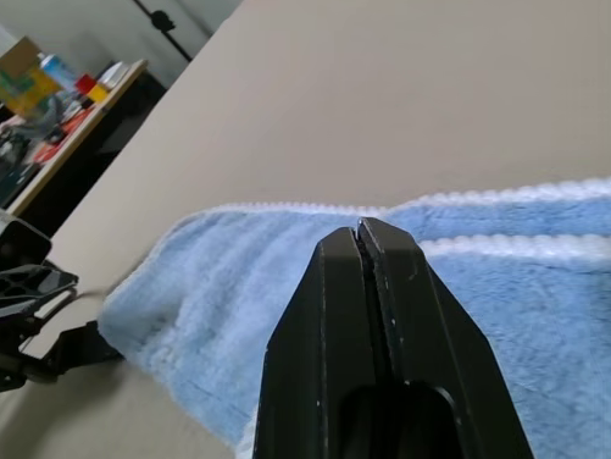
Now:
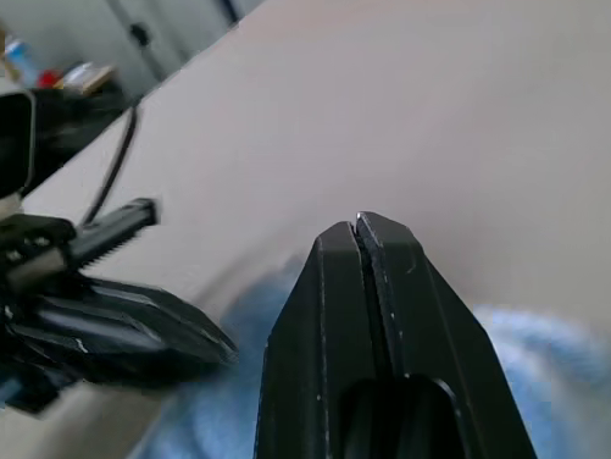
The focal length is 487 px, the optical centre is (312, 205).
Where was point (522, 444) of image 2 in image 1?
on the gripper
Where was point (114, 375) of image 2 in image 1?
moved
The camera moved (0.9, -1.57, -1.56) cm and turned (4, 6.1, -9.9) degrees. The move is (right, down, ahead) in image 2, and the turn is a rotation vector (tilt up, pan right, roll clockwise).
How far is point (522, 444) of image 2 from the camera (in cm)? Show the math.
In image 1: it moves with the camera, so can't triangulate
Estimated depth ≈ 5.7 cm
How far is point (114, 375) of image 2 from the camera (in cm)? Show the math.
In image 1: it moved, so can't triangulate
Estimated depth ≈ 13.4 cm
